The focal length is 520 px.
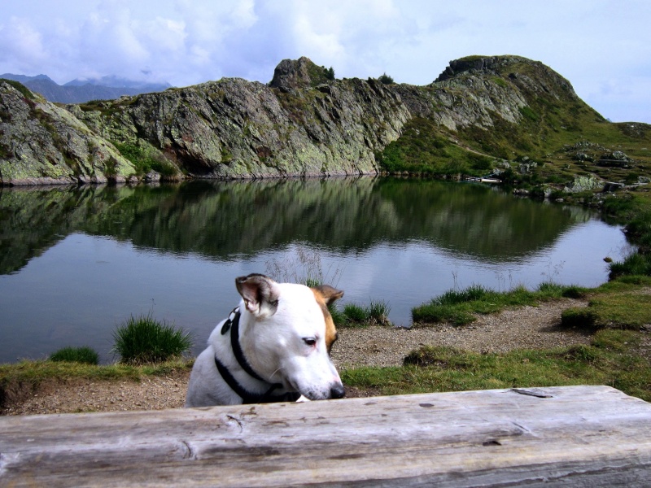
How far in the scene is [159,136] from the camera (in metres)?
66.4

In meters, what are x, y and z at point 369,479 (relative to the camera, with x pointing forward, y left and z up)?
(1.64, -0.14, -0.74)

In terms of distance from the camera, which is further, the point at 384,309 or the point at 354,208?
the point at 354,208

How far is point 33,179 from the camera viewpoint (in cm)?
4688

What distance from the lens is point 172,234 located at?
2820 centimetres

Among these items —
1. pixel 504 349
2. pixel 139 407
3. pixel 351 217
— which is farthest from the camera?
pixel 351 217

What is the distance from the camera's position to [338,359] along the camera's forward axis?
10961mm

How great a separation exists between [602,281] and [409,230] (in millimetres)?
13901

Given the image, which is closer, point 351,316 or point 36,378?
point 36,378

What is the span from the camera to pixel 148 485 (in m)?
1.54

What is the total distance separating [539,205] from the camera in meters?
55.8

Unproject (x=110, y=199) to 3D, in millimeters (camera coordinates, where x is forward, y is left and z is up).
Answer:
(40312, 16700, 3441)

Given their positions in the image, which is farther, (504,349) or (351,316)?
(351,316)

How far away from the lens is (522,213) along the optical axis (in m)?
46.9

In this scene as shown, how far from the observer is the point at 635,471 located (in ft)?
6.11

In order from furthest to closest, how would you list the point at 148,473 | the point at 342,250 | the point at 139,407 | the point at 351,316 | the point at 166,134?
1. the point at 166,134
2. the point at 342,250
3. the point at 351,316
4. the point at 139,407
5. the point at 148,473

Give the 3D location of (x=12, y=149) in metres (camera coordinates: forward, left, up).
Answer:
(47.09, 28.36, 8.59)

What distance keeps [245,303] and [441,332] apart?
1164 cm

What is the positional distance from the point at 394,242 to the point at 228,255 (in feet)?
33.9

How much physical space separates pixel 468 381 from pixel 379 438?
6655mm

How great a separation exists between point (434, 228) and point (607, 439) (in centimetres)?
3470

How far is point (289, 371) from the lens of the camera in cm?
278

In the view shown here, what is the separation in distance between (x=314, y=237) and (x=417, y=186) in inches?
1785
